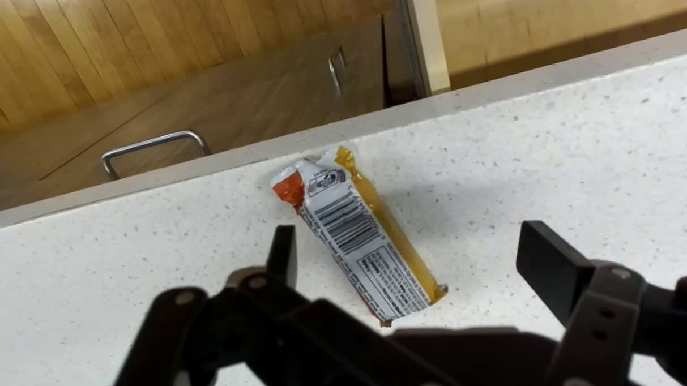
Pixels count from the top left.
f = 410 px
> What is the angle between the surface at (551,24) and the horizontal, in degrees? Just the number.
1
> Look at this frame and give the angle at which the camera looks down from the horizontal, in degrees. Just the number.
60
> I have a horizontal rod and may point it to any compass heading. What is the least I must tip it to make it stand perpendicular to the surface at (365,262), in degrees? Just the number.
78
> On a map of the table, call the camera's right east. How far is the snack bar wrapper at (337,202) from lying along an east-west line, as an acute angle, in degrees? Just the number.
58
